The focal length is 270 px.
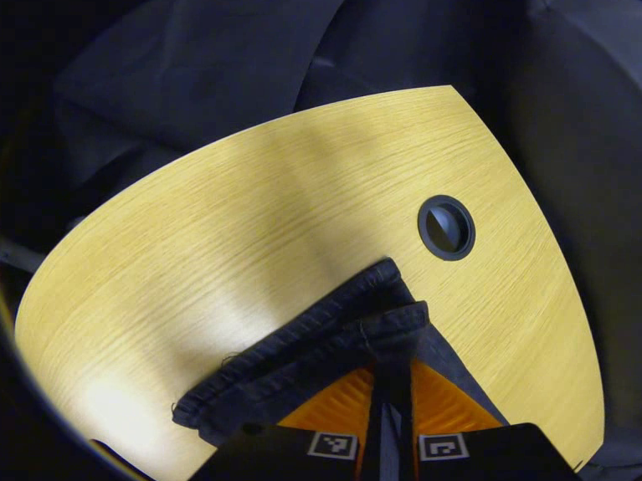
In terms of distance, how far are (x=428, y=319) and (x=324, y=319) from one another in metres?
0.066

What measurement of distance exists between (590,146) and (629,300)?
0.733ft

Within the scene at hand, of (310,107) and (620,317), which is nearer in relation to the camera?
(620,317)

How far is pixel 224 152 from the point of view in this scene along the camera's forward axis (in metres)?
0.166

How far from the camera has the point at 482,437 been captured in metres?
0.048

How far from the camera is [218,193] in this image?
0.158m

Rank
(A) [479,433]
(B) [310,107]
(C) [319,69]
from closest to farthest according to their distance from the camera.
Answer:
(A) [479,433]
(C) [319,69]
(B) [310,107]

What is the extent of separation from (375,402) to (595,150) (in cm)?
29.0

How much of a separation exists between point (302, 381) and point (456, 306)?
12.6 centimetres

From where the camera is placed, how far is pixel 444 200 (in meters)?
0.193

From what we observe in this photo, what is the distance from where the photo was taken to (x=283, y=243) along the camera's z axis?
0.160 m

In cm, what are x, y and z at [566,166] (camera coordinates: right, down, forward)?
(23.5, -9.3, 17.5)

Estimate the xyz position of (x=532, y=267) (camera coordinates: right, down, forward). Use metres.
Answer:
(0.209, 0.029, 0.205)

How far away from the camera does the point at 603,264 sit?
0.572ft

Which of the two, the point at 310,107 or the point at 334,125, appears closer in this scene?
the point at 334,125

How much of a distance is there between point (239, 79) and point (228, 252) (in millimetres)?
424

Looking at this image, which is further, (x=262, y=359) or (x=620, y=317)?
(x=620, y=317)

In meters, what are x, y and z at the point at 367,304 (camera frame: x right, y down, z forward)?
(0.027, 0.044, 0.156)

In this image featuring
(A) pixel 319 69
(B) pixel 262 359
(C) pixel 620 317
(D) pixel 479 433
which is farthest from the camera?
(A) pixel 319 69

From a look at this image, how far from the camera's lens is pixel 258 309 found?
14.6 centimetres

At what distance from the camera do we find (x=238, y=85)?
1.327ft

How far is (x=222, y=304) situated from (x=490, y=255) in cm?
20.9

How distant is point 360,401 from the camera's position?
9.1cm
